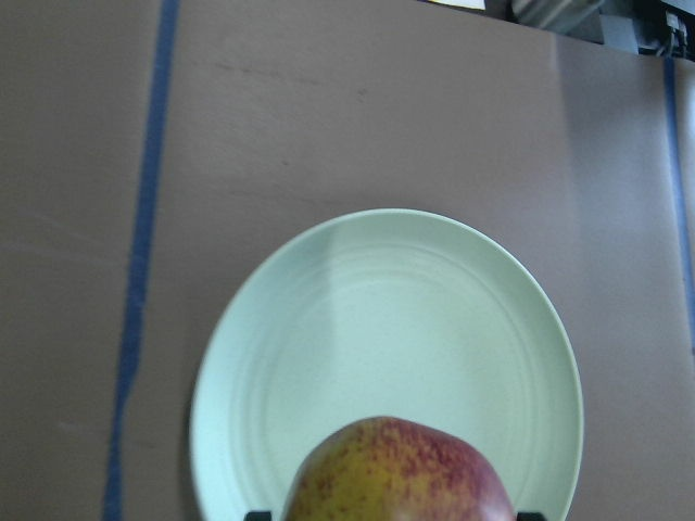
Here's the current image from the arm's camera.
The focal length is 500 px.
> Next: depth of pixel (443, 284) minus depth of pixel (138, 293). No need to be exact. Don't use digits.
Five centimetres.
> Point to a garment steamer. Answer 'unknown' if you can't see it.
unknown
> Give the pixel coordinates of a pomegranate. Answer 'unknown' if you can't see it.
(395, 472)
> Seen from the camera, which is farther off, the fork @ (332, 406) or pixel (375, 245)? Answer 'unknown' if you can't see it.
unknown
